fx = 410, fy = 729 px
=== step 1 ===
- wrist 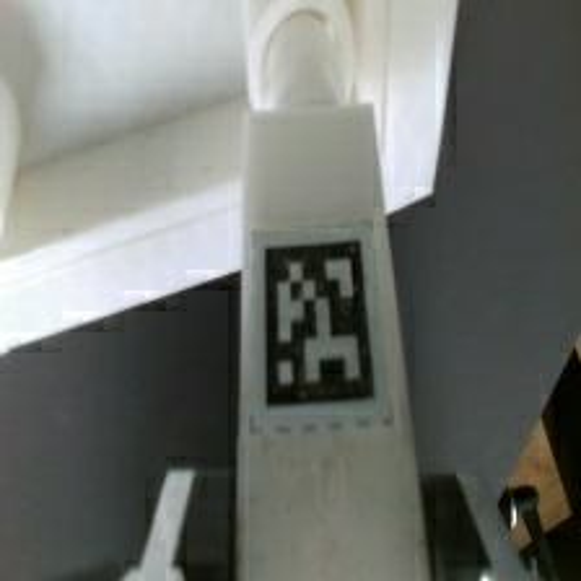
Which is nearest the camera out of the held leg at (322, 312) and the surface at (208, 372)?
The held leg at (322, 312)
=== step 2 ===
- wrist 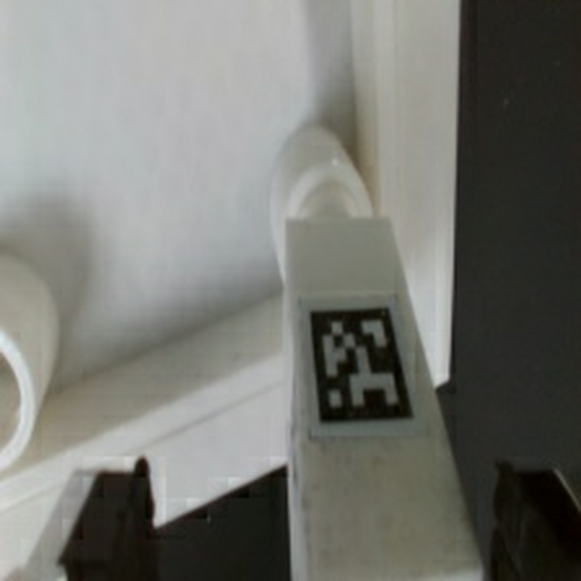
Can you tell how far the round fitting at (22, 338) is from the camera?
Approximately 132mm
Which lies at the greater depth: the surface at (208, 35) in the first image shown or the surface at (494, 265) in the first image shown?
The surface at (494, 265) in the first image shown
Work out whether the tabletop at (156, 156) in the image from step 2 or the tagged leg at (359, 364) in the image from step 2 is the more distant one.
The tabletop
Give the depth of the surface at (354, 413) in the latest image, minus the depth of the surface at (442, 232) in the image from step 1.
-135mm
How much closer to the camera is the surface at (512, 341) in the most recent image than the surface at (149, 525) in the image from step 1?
136mm
